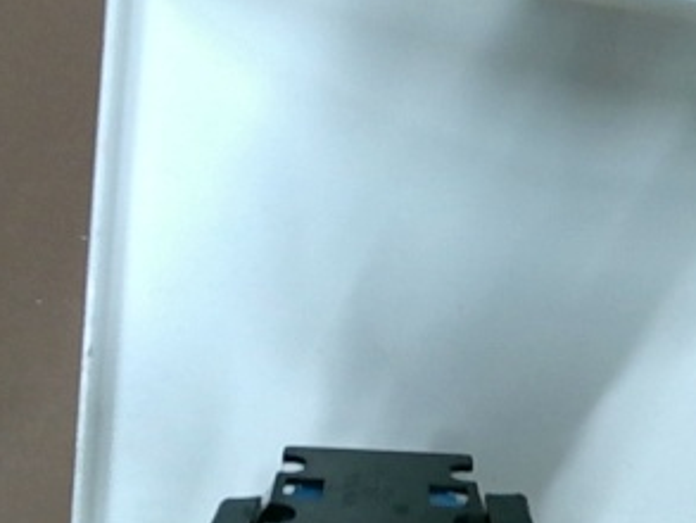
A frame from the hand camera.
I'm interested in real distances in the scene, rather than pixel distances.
[INFO] point-to-point distance the point at (39, 122)–the point at (390, 153): 10.0 inches
[INFO] closest to lens, the point at (62, 395) or the point at (148, 460): The point at (148, 460)
[INFO] closer to camera (the point at (397, 502) vs the point at (583, 60)): The point at (397, 502)
[INFO] the point at (276, 231) depth: 7.5 inches
[INFO] Distance (the point at (148, 460), the point at (276, 231)): 2.3 inches
